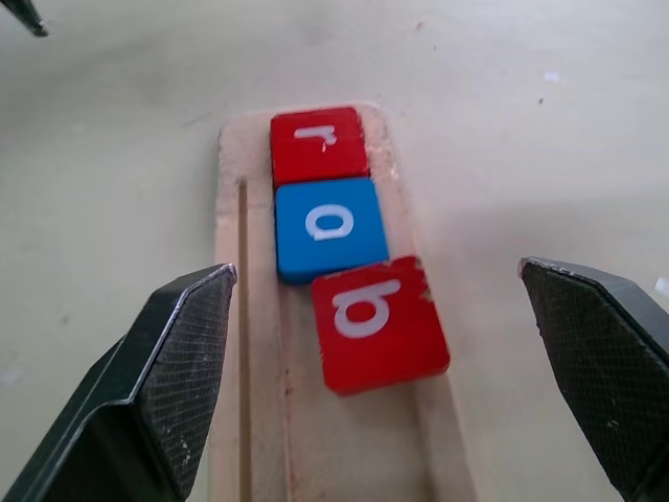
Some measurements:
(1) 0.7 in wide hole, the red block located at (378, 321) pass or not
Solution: No
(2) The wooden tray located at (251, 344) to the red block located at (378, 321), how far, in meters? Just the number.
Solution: 0.034
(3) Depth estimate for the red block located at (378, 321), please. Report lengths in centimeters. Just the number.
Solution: 10.4
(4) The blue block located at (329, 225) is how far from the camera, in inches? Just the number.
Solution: 4.8
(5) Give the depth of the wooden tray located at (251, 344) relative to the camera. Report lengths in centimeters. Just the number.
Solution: 10.8
